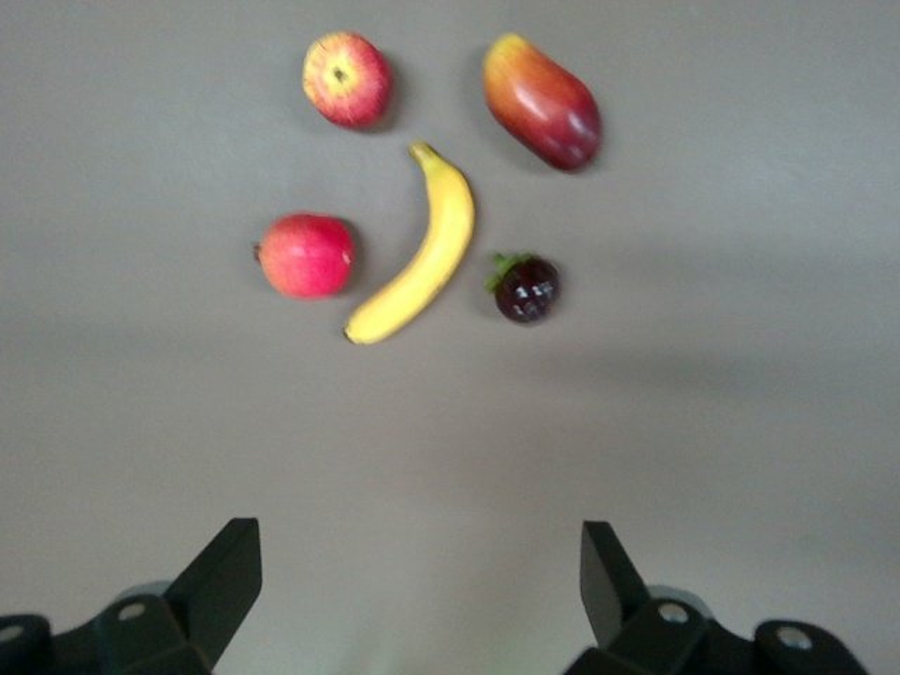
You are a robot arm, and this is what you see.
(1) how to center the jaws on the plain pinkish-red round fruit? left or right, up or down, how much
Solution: left 114 millimetres and up 111 millimetres
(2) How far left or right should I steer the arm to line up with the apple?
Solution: left 73 millimetres
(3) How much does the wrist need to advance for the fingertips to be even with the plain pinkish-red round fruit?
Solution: 301 millimetres
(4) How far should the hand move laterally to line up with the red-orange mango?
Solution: right 77 millimetres
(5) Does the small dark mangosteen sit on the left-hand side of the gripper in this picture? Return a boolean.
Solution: false
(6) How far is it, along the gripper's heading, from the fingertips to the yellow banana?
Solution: 329 millimetres
